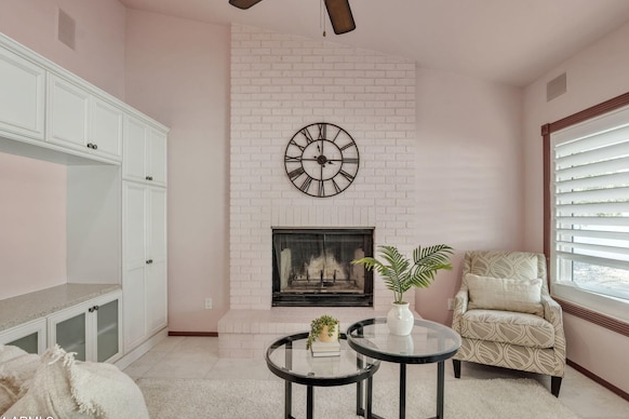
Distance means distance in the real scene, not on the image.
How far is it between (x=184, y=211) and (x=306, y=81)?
1.82 meters

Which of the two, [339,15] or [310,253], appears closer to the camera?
[339,15]

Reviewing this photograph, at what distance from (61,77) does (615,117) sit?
377 cm

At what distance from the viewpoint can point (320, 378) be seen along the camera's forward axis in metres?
1.79

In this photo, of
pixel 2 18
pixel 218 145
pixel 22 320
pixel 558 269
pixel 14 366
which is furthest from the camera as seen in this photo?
pixel 218 145

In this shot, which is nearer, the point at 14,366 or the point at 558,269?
the point at 14,366

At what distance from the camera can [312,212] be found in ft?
12.1

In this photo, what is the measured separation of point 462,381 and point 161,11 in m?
4.38

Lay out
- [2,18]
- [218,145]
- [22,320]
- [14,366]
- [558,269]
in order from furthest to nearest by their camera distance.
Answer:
[218,145] → [558,269] → [2,18] → [22,320] → [14,366]

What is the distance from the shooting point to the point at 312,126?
368 cm

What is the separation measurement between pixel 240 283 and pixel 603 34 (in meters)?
3.62

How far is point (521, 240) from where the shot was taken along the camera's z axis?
3.74 meters

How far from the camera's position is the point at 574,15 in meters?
2.44

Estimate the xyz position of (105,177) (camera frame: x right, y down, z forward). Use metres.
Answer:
(-1.68, -0.26, 2.99)

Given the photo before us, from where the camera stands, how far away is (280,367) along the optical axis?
75.6 inches

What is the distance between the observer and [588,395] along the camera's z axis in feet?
8.19

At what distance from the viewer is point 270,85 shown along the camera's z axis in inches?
145

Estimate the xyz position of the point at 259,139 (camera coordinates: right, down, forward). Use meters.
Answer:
(-0.54, -0.70, 3.69)

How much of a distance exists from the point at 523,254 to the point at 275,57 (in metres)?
3.02

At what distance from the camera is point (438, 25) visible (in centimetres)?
297

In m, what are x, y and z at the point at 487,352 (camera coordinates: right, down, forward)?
(1.29, 1.06, 2.69)

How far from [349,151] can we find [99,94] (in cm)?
216

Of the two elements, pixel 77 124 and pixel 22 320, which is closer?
pixel 22 320
